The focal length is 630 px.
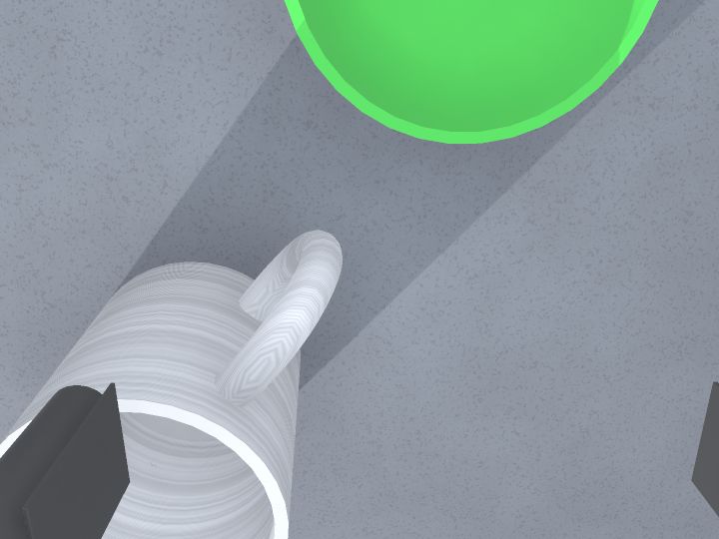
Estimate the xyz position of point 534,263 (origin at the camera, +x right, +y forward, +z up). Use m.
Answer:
(0.056, 0.201, 0.002)

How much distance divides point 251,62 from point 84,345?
0.286 feet

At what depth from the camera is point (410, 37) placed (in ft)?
0.556

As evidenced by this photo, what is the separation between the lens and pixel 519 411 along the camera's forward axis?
222 millimetres

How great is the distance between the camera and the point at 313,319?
0.443ft

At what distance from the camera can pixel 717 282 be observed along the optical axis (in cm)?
20.7

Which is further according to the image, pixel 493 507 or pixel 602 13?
pixel 493 507

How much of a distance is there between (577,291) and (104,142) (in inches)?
6.02

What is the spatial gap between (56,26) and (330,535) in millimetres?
193

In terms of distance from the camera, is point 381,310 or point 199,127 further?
point 381,310

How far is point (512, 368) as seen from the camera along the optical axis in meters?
0.215

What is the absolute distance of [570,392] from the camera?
0.220 meters

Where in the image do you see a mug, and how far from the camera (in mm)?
[185, 380], 135 mm

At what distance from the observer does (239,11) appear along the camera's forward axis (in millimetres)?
169

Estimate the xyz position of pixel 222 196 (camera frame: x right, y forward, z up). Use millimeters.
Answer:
(-41, 187, 22)

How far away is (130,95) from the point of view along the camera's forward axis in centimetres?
17.5

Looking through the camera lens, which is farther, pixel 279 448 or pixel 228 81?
pixel 228 81

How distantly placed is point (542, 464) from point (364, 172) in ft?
0.420
